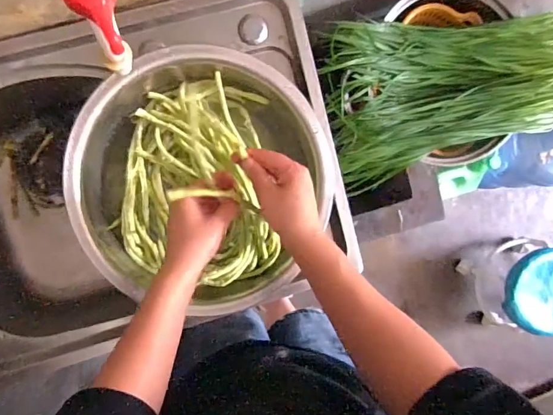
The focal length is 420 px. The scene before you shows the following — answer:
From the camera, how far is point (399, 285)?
138.0cm

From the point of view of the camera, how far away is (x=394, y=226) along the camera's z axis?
3.210 ft

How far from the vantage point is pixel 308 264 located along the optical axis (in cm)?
42.1

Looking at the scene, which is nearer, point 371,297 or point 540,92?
point 371,297

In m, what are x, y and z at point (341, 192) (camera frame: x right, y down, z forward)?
(0.091, -0.018, 0.607)

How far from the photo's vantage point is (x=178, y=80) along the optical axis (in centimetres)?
58.3

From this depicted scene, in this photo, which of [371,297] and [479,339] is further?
[479,339]

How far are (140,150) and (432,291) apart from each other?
115.4 cm

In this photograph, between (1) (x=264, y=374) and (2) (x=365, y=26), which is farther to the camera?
(2) (x=365, y=26)

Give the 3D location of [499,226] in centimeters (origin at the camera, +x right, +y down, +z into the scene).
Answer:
(73.9, 7.1, 143.3)

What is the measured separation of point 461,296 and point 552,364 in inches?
19.99

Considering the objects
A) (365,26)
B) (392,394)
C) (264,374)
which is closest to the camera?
(392,394)

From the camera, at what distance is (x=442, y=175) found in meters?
1.17

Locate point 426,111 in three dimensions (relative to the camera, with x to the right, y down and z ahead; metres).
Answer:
(0.260, -0.163, 0.761)

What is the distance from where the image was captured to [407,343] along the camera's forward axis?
37.2 cm

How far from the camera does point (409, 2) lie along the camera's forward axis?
740mm

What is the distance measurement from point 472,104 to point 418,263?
733 millimetres

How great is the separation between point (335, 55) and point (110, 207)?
433 millimetres

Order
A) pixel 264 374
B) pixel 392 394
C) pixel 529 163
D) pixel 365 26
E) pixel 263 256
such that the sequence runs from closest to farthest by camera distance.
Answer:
1. pixel 392 394
2. pixel 264 374
3. pixel 263 256
4. pixel 365 26
5. pixel 529 163

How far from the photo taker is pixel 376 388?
1.263 ft

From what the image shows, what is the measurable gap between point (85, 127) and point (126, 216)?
0.437 feet

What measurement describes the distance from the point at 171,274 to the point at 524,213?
143.7 centimetres

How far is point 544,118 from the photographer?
0.80 metres
